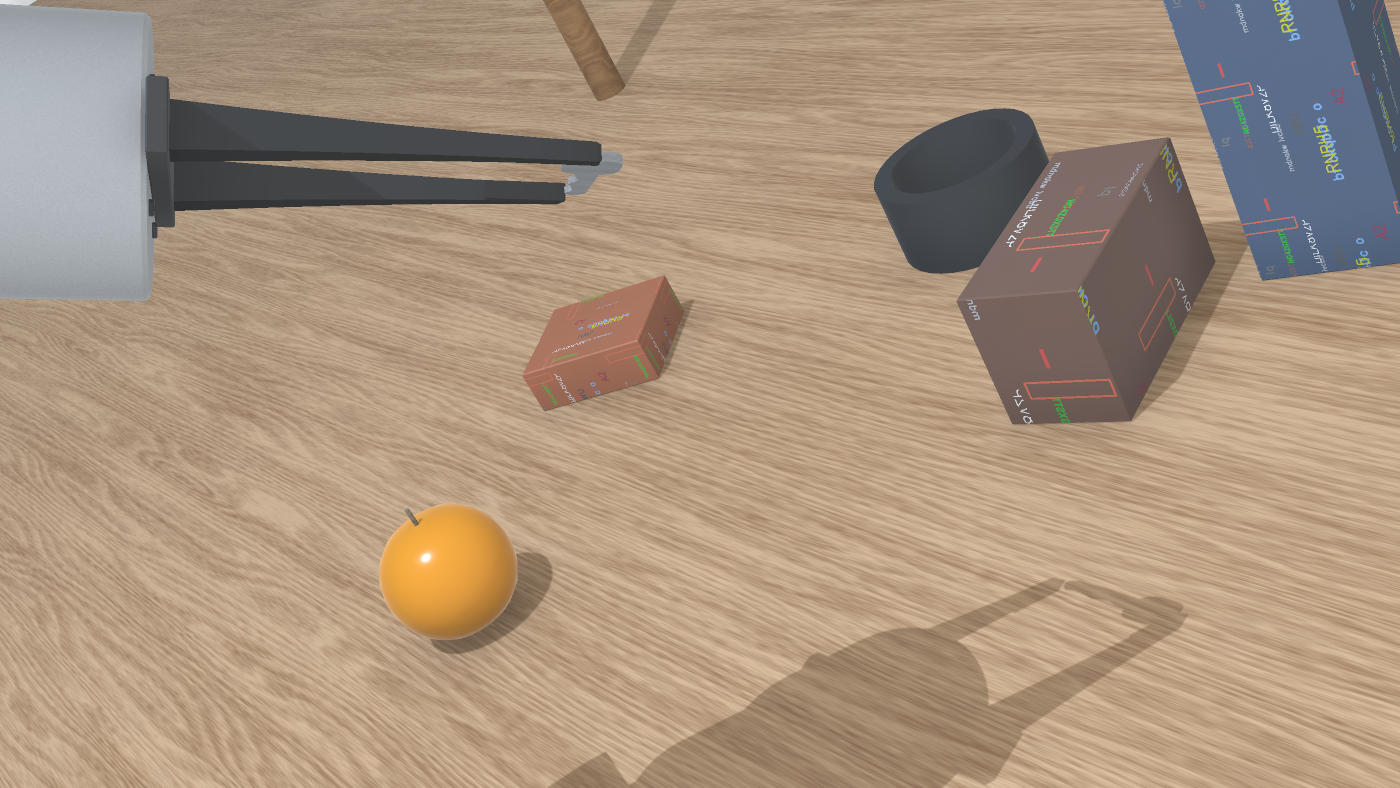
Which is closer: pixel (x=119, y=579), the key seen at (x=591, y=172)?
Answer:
the key seen at (x=591, y=172)
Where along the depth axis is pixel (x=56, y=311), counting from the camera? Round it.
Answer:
approx. 69 in
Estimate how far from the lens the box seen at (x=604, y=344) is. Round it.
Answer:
approx. 41 in
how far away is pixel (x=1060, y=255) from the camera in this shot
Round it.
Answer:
approx. 32 in
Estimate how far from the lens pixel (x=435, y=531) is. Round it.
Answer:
approx. 35 in
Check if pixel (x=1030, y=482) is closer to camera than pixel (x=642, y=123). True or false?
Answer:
true
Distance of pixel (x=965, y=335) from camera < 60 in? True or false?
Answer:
true
